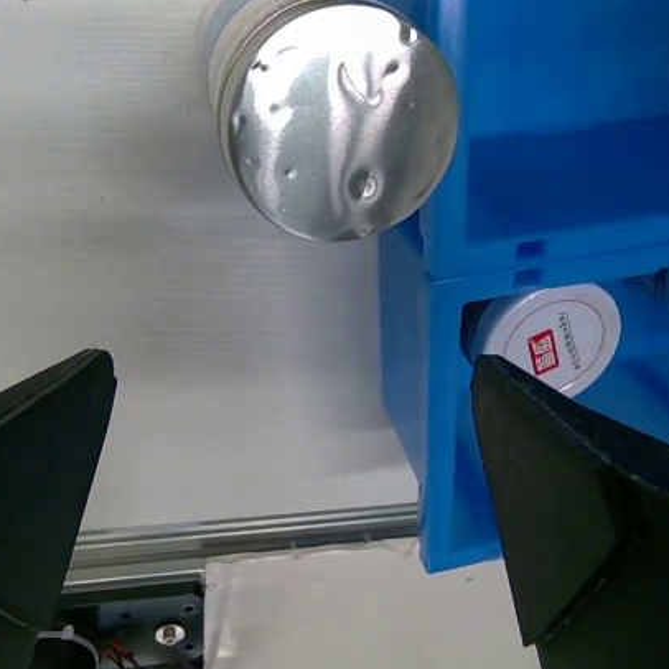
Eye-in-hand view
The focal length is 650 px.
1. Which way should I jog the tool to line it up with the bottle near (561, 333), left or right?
It's right for the bottle near (561, 333).
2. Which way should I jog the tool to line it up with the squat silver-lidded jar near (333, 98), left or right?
It's right for the squat silver-lidded jar near (333, 98).
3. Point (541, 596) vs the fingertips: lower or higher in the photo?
Point (541, 596) is lower in the photo.
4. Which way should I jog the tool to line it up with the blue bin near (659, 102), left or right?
It's right for the blue bin near (659, 102).
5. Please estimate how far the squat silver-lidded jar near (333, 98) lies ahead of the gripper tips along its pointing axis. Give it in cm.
5.1 cm ahead.
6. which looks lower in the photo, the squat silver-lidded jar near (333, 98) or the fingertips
The fingertips are lower in the photo.
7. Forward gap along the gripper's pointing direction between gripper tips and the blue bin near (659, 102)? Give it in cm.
Still 20.1 cm.
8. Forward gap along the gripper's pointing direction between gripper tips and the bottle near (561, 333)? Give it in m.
Roughly 0.071 m ahead of the tips.
